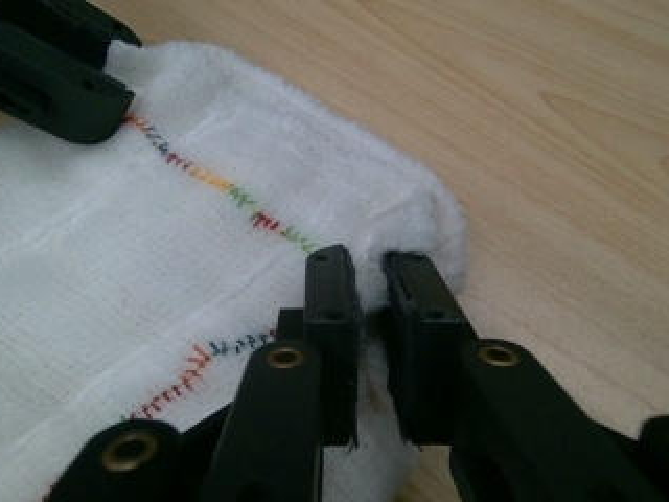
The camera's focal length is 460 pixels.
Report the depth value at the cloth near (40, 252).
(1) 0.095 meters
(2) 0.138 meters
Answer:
1
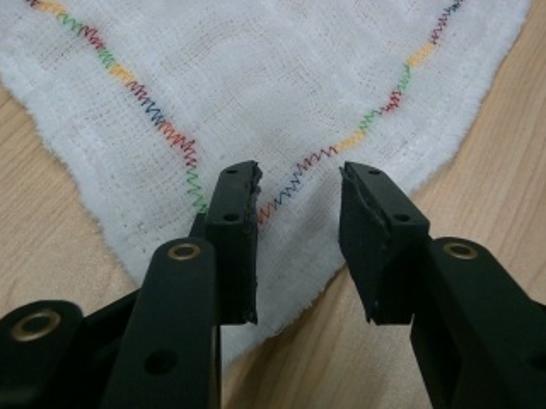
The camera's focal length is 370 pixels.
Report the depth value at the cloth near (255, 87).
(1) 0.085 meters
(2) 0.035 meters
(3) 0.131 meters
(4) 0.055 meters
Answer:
3
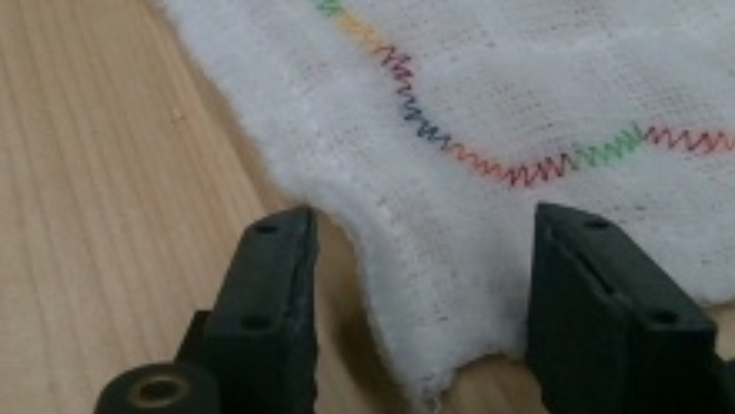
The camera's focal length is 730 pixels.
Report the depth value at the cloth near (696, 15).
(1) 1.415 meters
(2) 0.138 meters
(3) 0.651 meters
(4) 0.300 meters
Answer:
2
